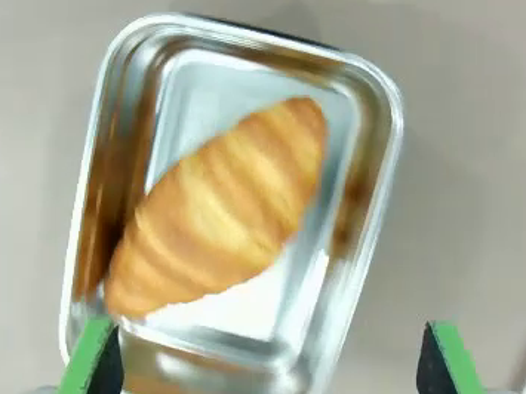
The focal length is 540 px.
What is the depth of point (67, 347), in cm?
24.4
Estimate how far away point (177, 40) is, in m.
0.234
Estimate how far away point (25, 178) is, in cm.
28.3
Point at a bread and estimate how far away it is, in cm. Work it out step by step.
Pixel: (220, 218)
Opposite edges: (180, 159), (257, 273)
Size in the image = √((257 - 180)² + (273 - 159)²) = 138 px
True size ≈ 6.2 cm
Distance from the camera = focal length × true size / size in the image = 540 × 6.2 / 138 = 24.3 cm
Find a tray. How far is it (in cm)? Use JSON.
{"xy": [236, 363], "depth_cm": 28.4}
